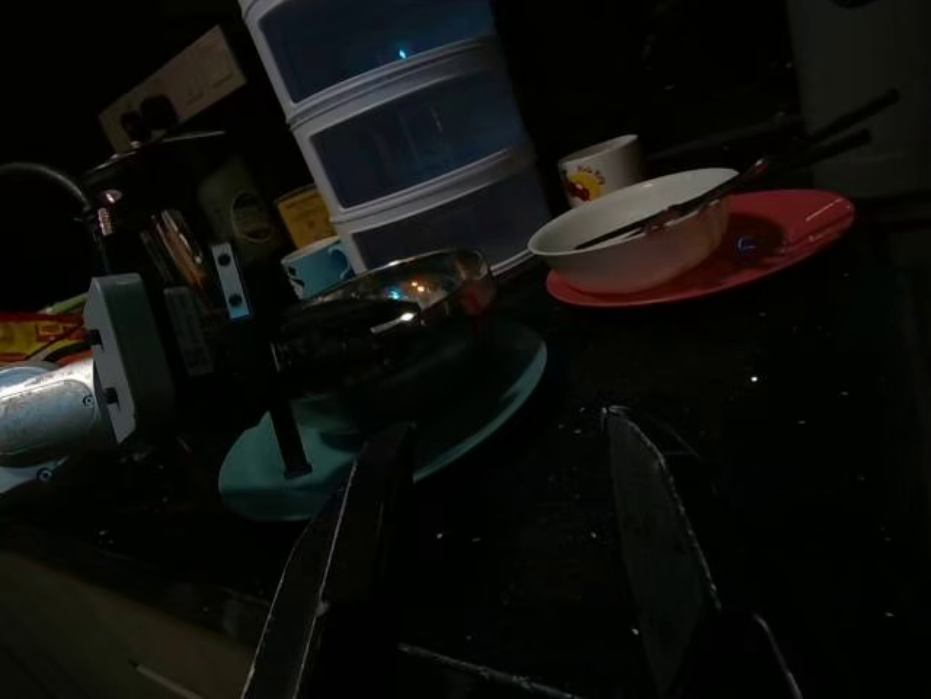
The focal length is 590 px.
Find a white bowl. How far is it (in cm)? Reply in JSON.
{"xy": [632, 262], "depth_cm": 38.2}
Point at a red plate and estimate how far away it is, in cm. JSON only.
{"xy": [777, 229], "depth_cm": 40.7}
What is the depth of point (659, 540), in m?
0.082
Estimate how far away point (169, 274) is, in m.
0.739
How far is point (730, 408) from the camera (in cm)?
25.6
